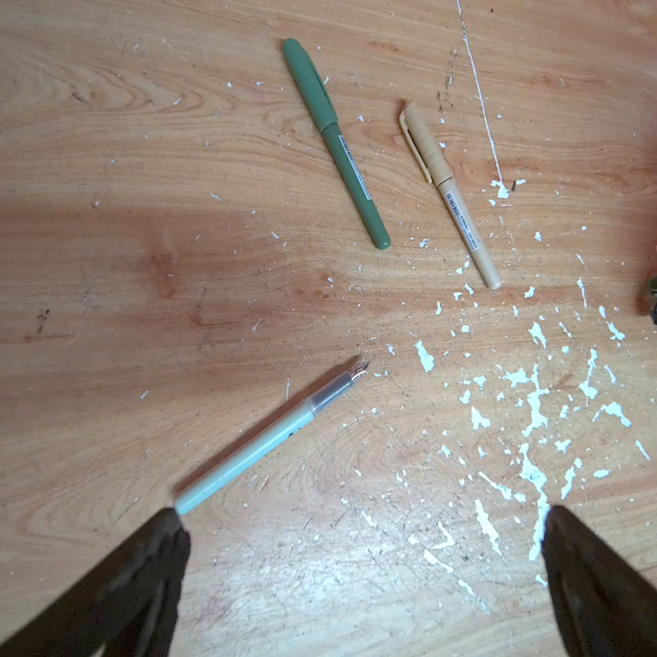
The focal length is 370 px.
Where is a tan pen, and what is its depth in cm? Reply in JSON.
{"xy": [425, 147], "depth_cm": 26.2}
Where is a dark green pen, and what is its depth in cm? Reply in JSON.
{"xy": [308, 80], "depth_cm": 23.8}
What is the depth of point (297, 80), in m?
0.240
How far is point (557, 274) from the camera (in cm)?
29.3
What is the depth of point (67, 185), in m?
0.197
